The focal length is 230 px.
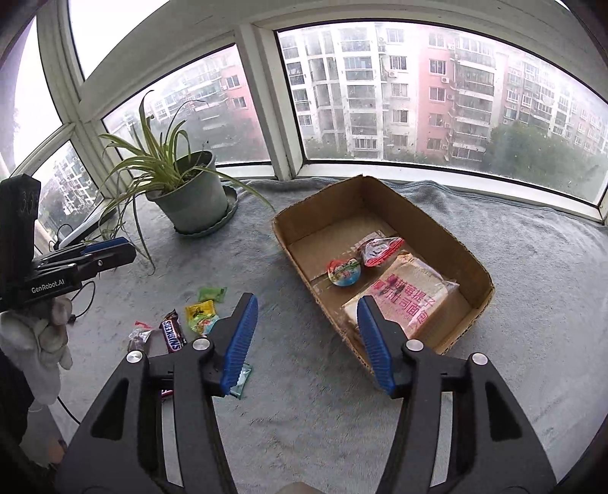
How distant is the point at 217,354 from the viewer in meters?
0.071

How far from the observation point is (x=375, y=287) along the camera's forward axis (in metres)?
0.246

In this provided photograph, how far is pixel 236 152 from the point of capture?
51.3cm

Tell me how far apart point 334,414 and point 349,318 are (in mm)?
109

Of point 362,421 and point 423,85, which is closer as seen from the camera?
point 362,421

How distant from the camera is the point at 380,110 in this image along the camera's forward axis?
35.7 centimetres

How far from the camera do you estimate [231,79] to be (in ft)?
1.215

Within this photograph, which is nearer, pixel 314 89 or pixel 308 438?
pixel 308 438

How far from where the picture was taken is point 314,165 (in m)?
0.475

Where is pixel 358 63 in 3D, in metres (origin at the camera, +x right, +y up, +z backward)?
(0.088, 0.294, -0.300)

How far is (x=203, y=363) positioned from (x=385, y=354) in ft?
0.207

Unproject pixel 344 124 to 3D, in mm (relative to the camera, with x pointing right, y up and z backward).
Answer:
(74, 217, -400)

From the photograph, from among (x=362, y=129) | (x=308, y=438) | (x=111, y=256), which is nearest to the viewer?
(x=111, y=256)

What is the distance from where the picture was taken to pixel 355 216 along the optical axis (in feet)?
1.227

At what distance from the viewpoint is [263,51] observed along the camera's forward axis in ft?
0.929

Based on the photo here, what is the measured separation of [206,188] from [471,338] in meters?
0.458

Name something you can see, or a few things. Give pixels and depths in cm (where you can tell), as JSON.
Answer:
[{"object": "round sweet", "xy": [344, 272], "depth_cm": 28.9}, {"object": "grey cloth", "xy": [532, 304]}, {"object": "red-wrapped snack", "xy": [380, 249], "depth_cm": 25.9}, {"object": "black cable", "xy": [94, 294]}, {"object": "open cardboard box", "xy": [425, 231], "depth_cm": 28.2}, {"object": "green packet", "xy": [212, 293], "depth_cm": 32.6}]

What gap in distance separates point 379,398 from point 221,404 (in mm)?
181
